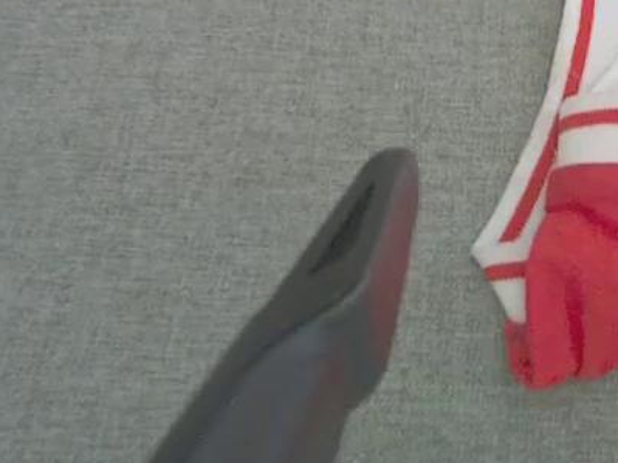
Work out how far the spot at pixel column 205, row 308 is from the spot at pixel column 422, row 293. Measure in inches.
1.8 in.
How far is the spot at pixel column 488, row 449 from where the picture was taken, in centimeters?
15.9 cm.
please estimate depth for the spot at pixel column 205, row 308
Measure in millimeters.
181 mm.
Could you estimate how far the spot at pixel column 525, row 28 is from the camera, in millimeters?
185 mm.
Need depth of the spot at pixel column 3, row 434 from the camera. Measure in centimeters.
18.4 cm.
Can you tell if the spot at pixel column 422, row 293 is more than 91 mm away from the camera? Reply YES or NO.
YES.
